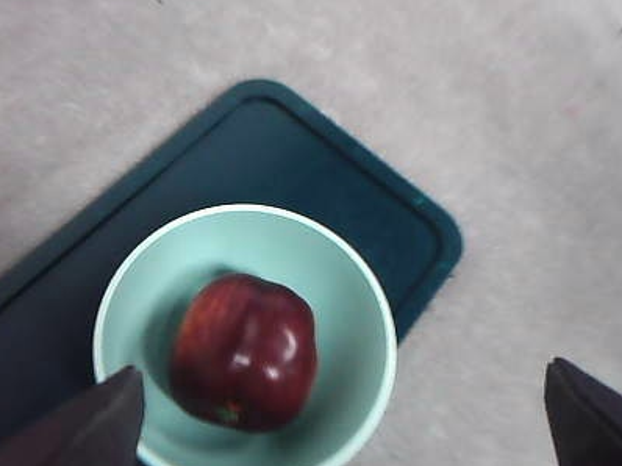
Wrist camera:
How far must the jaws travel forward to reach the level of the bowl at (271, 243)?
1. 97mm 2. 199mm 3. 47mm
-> 2
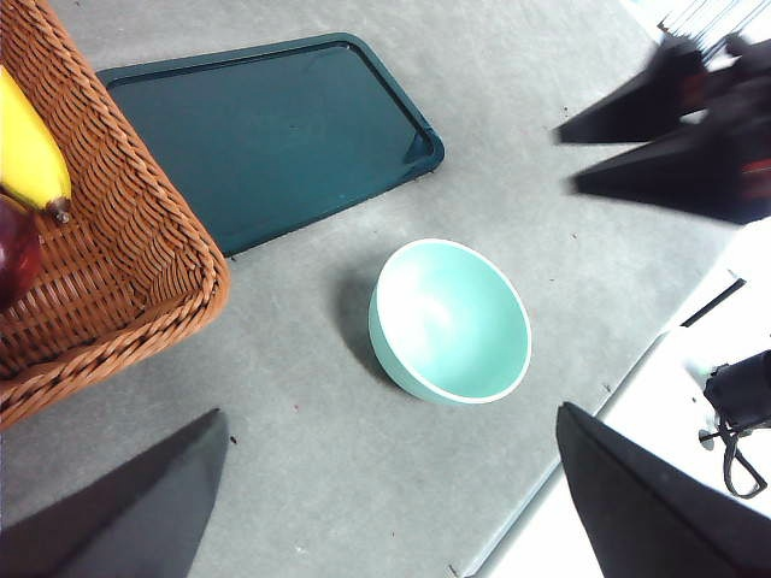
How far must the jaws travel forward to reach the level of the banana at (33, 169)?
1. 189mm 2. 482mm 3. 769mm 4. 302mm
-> 1
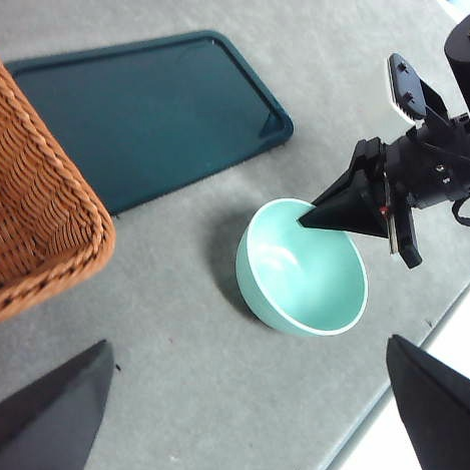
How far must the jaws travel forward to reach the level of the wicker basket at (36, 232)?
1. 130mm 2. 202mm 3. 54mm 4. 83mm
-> 2
